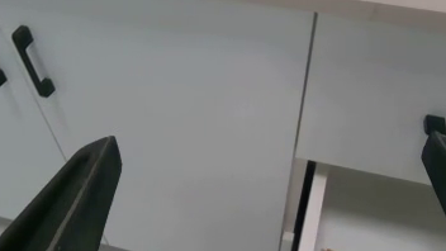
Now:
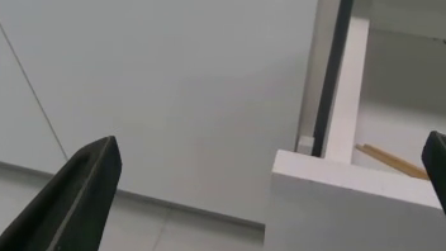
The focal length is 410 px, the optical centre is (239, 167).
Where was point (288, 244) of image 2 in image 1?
out of view
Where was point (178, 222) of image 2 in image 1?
out of view
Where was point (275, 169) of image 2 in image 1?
out of view
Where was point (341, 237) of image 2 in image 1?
out of view
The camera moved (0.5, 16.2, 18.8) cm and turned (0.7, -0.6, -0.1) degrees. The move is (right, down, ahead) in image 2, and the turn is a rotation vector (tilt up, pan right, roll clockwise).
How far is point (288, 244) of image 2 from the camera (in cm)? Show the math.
Match in image 1: out of view, so can't triangulate
Depth ≈ 27.7 cm
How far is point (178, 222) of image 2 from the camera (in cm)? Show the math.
Match in image 1: out of view, so can't triangulate
Depth ≈ 76.0 cm
